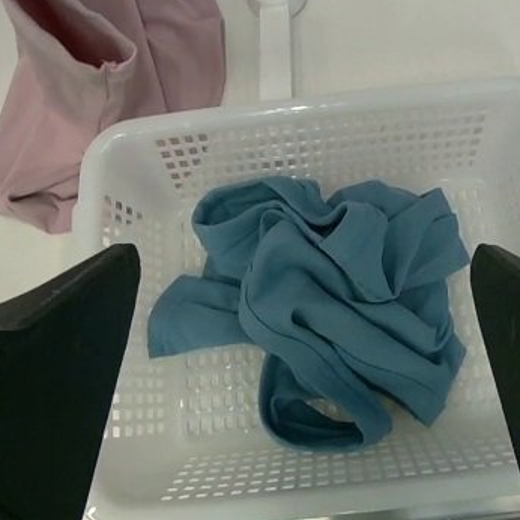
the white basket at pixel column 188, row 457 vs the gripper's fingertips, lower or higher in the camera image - lower
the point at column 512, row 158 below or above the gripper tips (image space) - above
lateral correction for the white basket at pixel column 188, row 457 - left
